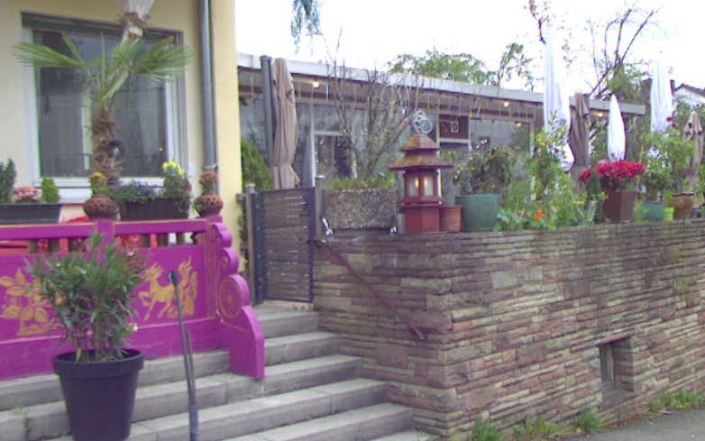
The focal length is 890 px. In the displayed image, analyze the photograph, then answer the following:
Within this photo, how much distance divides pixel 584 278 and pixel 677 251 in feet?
7.60

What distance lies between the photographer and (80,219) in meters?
6.33

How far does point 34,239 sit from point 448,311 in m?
3.09

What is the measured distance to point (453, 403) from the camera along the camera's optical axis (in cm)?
671

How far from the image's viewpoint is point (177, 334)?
682cm

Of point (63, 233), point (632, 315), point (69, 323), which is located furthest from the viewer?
point (632, 315)

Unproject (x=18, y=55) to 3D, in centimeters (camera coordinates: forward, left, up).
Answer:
(737, 275, 130)

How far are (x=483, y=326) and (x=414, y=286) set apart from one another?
646 mm

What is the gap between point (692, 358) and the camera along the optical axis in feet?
34.0

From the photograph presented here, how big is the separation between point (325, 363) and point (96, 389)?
2178 millimetres

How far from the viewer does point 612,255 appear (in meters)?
8.99

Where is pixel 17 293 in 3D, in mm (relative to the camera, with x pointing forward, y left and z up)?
(6064, 2300, -484)

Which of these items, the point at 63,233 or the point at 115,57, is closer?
the point at 63,233

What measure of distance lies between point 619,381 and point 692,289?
1.88m

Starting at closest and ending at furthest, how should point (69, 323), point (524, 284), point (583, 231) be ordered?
1. point (69, 323)
2. point (524, 284)
3. point (583, 231)

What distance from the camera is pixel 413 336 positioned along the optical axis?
277 inches

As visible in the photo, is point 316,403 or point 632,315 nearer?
point 316,403

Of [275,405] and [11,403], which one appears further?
[275,405]

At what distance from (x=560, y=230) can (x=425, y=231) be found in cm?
181

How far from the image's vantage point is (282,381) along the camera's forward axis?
6.86 metres

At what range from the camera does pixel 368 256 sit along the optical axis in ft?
24.4

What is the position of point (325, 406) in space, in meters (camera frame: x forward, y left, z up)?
(6.76, 0.20, -1.37)

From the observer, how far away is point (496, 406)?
7200 millimetres
